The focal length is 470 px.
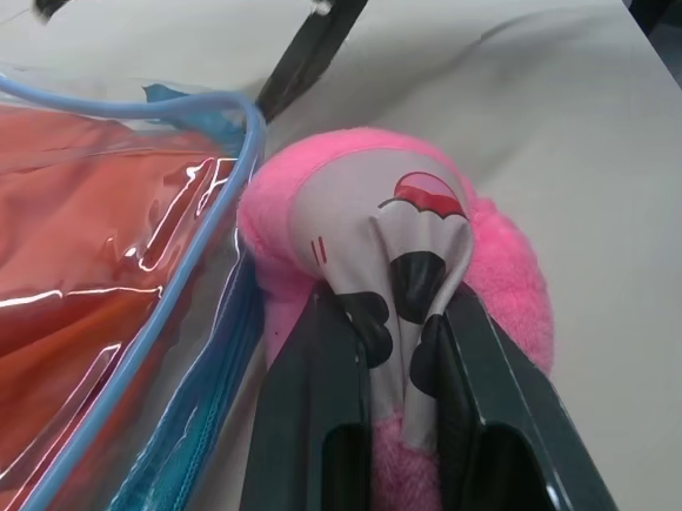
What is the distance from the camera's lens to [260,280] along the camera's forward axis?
0.10 m

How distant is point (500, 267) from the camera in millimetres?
95

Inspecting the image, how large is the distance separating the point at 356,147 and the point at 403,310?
0.115 feet

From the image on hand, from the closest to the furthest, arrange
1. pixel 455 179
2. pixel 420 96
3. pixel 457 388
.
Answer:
pixel 457 388 → pixel 455 179 → pixel 420 96

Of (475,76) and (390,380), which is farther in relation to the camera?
(475,76)

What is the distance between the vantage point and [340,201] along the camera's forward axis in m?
0.08

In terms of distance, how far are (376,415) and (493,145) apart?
0.543 ft

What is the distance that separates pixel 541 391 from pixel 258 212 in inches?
2.44

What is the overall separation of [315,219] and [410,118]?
0.15 meters

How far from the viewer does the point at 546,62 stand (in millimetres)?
257

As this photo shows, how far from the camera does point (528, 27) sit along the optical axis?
0.29 metres

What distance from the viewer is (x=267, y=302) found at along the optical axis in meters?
0.10

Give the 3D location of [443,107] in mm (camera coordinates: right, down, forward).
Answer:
(49, -71, 222)

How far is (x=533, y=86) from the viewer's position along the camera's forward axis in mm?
239

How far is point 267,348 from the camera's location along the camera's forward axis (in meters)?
0.10

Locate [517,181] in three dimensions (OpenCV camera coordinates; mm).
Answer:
(71, -30, 186)

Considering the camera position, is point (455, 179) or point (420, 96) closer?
point (455, 179)

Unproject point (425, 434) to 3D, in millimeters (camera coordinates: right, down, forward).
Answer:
(12, 25, 65)

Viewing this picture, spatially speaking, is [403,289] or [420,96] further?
[420,96]

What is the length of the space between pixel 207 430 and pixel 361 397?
4.5 cm

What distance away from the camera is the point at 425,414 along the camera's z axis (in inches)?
2.59

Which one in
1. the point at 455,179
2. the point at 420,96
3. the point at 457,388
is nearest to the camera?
the point at 457,388
